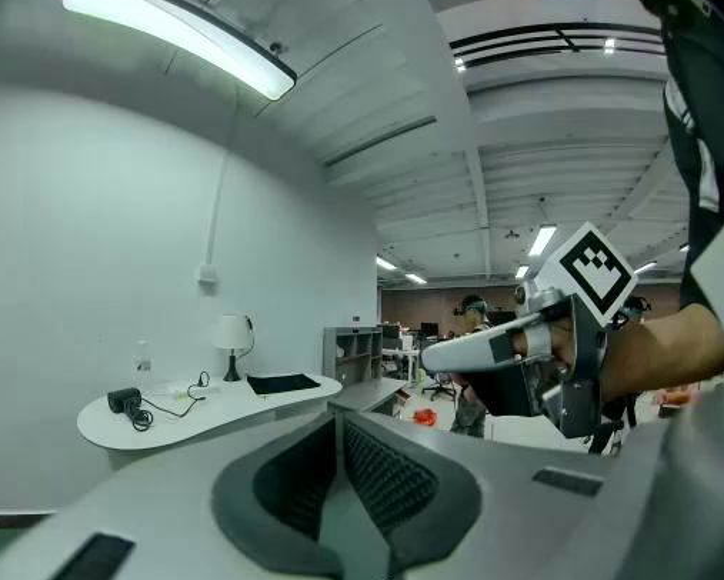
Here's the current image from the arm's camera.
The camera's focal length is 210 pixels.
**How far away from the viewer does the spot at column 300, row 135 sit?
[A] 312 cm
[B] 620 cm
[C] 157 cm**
[C] 157 cm

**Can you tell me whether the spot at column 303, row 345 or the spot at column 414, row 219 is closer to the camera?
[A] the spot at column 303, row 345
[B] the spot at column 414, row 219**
[A] the spot at column 303, row 345

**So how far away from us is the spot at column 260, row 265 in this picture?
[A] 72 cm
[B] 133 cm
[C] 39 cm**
[B] 133 cm

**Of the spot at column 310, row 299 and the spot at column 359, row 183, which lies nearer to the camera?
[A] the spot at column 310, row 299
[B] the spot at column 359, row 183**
[A] the spot at column 310, row 299

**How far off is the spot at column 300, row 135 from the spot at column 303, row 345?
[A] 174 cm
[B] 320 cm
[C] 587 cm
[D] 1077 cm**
[A] 174 cm

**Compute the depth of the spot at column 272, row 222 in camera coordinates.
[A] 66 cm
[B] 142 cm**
[B] 142 cm

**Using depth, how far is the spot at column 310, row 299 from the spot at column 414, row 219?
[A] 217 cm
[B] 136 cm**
[A] 217 cm

